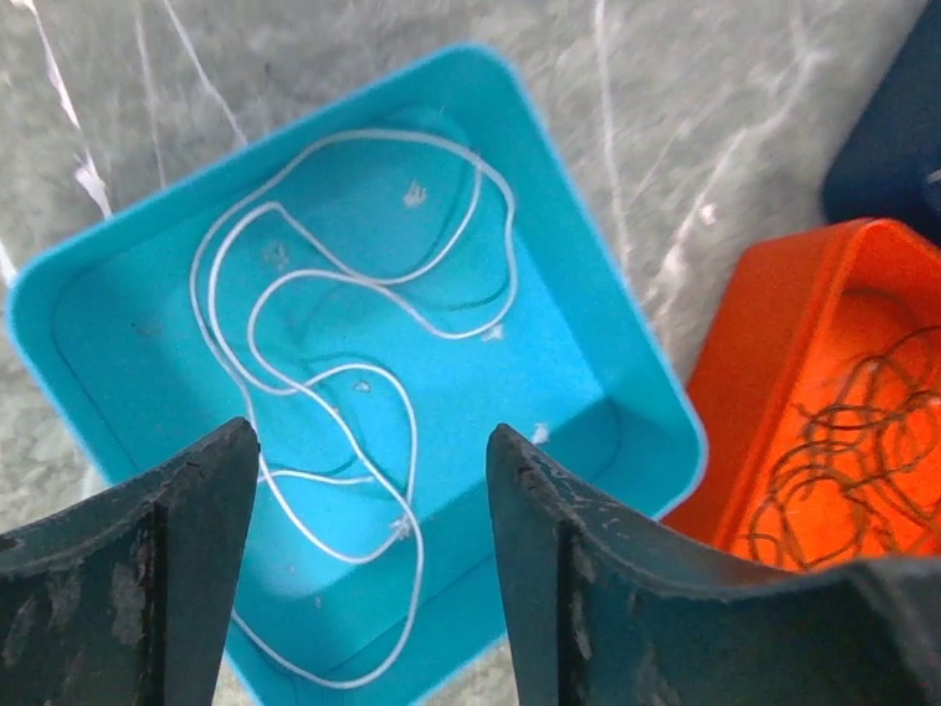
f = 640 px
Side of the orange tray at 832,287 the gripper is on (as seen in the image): left
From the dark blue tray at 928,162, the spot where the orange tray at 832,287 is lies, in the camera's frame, 5.8cm to the left, 5.7cm down and 2.2cm back.
